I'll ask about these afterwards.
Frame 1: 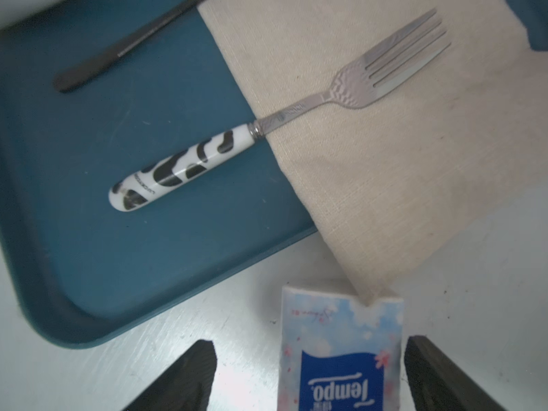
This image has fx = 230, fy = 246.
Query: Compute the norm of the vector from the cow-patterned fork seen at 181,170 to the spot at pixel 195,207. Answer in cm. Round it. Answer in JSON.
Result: {"result_cm": 2}
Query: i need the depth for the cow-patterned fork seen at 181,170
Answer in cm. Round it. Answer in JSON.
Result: {"result_cm": 13}
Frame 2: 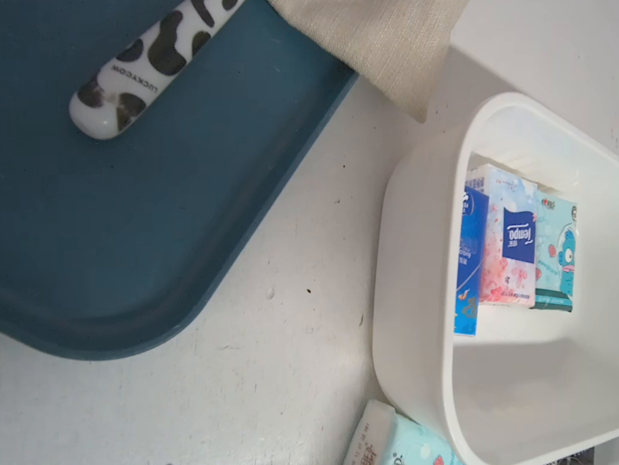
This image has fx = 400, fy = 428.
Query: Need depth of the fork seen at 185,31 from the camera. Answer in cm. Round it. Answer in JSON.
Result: {"result_cm": 15}
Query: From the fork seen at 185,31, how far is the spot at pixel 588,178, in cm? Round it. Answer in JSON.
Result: {"result_cm": 27}
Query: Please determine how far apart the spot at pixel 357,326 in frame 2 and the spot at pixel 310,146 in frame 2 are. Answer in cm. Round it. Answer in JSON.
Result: {"result_cm": 9}
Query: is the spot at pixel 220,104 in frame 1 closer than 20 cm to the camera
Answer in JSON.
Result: {"result": true}
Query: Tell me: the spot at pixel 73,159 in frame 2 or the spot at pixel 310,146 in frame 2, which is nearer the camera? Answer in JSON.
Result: {"result": "spot at pixel 73,159 in frame 2"}
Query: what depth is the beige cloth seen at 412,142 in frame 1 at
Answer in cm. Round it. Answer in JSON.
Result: {"result_cm": 11}
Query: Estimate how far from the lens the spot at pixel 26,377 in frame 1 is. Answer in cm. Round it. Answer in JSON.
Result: {"result_cm": 14}
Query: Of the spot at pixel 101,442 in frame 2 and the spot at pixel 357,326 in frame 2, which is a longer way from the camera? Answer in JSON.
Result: {"result": "spot at pixel 357,326 in frame 2"}
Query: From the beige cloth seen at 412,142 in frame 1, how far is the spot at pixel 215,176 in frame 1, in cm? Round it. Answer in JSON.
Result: {"result_cm": 11}
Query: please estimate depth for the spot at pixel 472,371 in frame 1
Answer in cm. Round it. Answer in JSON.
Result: {"result_cm": 11}
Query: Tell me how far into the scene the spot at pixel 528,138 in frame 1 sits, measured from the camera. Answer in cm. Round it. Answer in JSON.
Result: {"result_cm": 10}
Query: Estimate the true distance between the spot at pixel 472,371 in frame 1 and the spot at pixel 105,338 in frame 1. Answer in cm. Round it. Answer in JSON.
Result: {"result_cm": 19}
